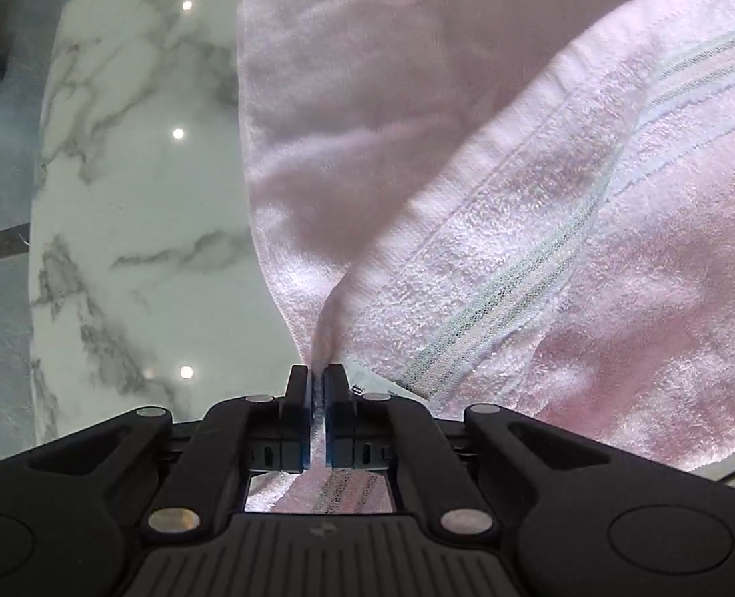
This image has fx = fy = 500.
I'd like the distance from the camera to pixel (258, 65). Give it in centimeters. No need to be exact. Somewhere near 27 cm.
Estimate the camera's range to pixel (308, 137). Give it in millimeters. Approximately 254 mm.
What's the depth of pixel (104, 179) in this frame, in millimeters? About 285 mm.
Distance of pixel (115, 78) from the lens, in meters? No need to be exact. 0.29 m or so.
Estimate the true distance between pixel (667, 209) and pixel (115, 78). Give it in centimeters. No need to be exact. The distance is about 35 cm.
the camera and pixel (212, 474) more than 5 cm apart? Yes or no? Yes.
